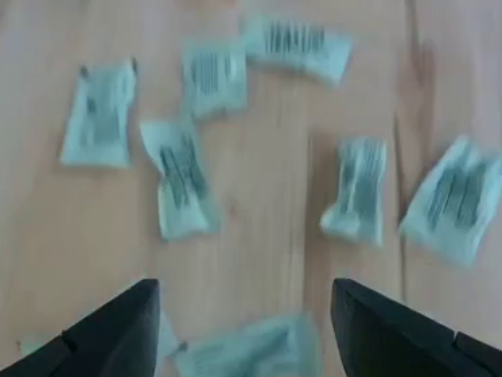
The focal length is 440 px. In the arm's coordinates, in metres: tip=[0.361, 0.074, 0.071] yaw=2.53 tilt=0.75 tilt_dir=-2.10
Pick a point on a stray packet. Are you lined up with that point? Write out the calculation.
Stray packet: pixel (454, 203)
Going straight down, the gripper lands at: (253, 344)
Error right in the picture ≈ 0.095 m
Error up in the picture ≈ 0.062 m
Picture right, in the arm's axes = (cos(yaw), sin(yaw)) = (cos(2.53), sin(2.53)) = (-0.819, 0.574)
Picture up, in the arm's axes = (-sin(yaw), cos(yaw)) = (-0.574, -0.819)
Move = error right · picture right + error up · picture up = 0.095 · (-0.819, 0.574) + 0.062 · (-0.574, -0.819) = (-0.113, 0.004) m
Target = tip + move = (0.361, 0.074) + (-0.113, 0.004) = (0.248, 0.078) m
Distance to move = √((-0.113)² + 0.004²) = 0.113 m
Lined up (within 0.02 m)? 0.113 ≥ 0.02, so no
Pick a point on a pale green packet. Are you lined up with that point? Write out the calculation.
Pale green packet: pixel (353, 221)
Going straight down, the gripper lands at: (253, 344)
Error right in the picture ≈ 0.046 m
Error up in the picture ≈ 0.052 m
Picture right, in the arm's axes = (cos(yaw), sin(yaw)) = (cos(2.53), sin(2.53)) = (-0.819, 0.574)
Picture up, in the arm's axes = (-sin(yaw), cos(yaw)) = (-0.574, -0.819)
Move = error right · picture right + error up · picture up = 0.046 · (-0.819, 0.574) + 0.052 · (-0.574, -0.819) = (-0.068, -0.016) m
Target = tip + move = (0.361, 0.074) + (-0.068, -0.016) = (0.293, 0.058) m
Distance to move = √((-0.068)² + (-0.016)²) = 0.070 m
Lined up (within 0.02 m)? 0.070 ≥ 0.02, so no
